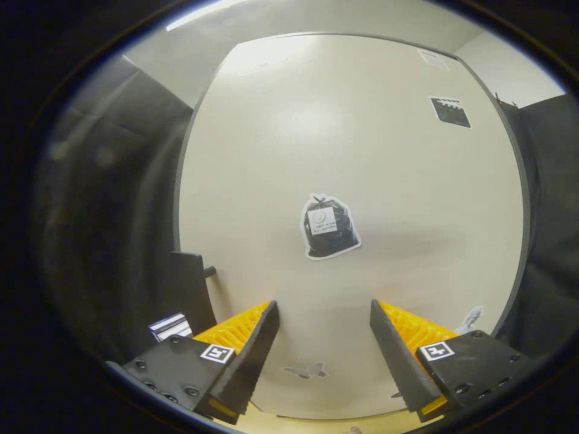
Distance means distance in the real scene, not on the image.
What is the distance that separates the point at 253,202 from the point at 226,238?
43mm

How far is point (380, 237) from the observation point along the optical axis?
0.448 ft

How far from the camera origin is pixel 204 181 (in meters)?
0.178

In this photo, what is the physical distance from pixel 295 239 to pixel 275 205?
0.115 ft

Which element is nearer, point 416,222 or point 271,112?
point 416,222

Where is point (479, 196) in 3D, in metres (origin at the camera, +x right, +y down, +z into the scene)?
(0.169, -0.025, 0.117)

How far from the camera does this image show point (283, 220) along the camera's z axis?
0.509 feet

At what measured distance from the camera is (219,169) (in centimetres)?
17.5

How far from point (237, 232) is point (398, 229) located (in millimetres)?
131

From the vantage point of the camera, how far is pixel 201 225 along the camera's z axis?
0.174 meters

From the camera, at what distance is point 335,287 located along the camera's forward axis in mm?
141

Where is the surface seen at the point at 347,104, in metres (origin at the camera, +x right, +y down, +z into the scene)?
(0.048, -0.124, 0.153)

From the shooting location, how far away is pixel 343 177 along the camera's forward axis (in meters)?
0.147

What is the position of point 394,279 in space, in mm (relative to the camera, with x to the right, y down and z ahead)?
(80, 56, 131)

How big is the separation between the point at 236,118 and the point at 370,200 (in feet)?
0.539

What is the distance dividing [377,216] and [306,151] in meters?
0.084

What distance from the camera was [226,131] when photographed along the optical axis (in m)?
0.180

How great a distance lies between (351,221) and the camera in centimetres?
14.3

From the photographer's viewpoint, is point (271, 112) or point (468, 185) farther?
point (271, 112)

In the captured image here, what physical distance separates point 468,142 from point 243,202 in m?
0.229
